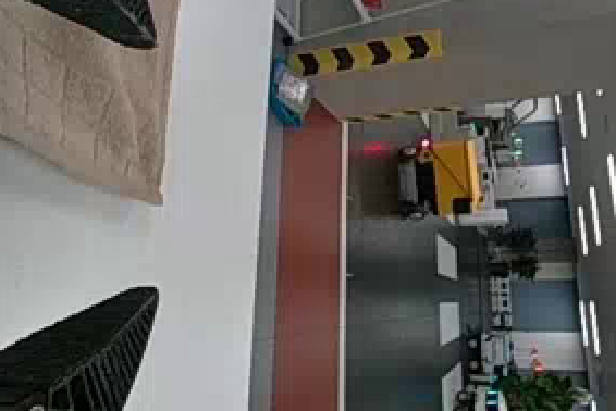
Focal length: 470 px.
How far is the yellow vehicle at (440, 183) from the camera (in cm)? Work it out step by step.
Actual size ≈ 68.9 cm
Edge pixels: (438, 143), (442, 213)
Size in pixels = √((442 − 438)² + (213 − 143)²) = 70 px
Distance = focal length × actual size / size in pixels = 470 × 68.9 / 70 = 462.6 cm
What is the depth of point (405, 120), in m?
5.409
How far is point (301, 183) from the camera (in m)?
2.596
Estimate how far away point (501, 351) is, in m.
8.620
